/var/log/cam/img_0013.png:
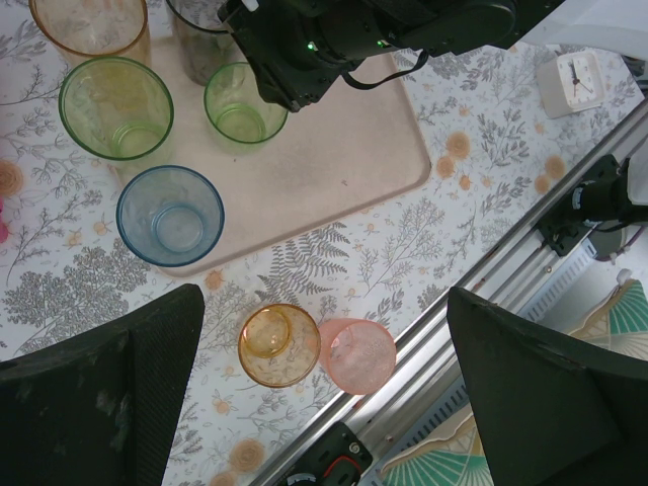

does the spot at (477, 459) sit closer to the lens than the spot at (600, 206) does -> Yep
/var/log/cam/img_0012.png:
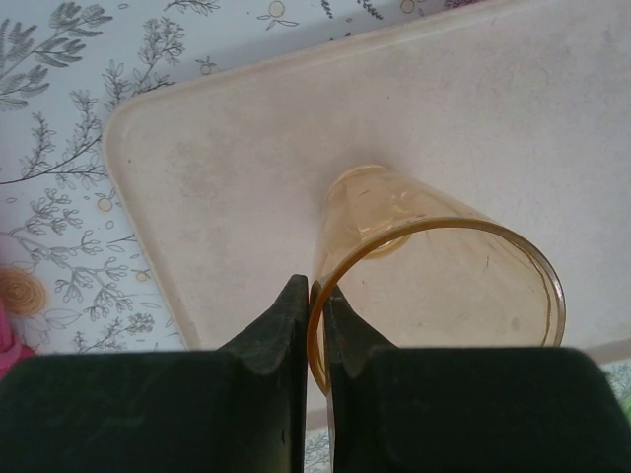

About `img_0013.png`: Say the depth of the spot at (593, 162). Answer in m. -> 0.650 m
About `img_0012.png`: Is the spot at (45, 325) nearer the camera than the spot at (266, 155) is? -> Nope
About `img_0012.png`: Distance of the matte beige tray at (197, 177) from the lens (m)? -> 0.242 m
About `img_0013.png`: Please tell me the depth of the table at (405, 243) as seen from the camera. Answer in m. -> 0.541 m
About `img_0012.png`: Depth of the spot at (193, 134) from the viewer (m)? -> 0.233 m
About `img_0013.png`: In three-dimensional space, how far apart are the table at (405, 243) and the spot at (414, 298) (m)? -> 0.075 m
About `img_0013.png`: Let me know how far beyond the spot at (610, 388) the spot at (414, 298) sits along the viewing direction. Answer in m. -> 0.476 m
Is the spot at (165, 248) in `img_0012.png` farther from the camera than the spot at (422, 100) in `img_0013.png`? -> Nope
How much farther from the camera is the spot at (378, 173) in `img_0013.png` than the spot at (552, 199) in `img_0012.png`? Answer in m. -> 0.274 m
